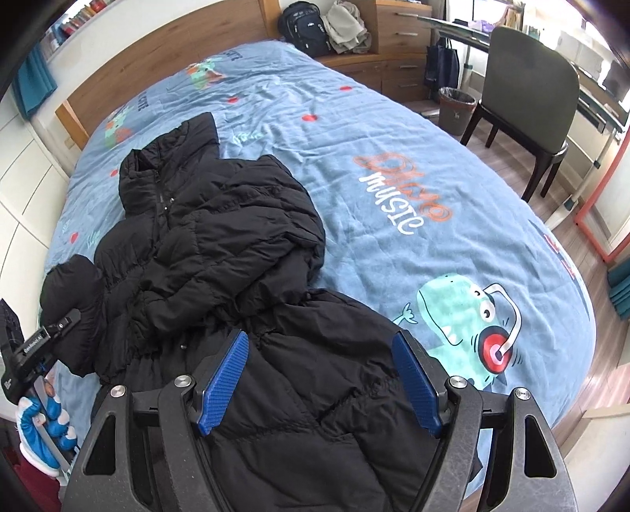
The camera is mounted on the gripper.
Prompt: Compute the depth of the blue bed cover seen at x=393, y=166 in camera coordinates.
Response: approximately 418 mm

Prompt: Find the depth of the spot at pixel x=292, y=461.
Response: approximately 182 mm

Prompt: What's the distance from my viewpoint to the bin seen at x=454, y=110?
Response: approximately 1008 mm

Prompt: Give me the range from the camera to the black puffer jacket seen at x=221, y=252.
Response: approximately 277 mm

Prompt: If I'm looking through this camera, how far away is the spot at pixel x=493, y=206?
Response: approximately 352 mm

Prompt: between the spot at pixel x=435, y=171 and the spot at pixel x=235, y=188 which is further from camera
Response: the spot at pixel x=435, y=171

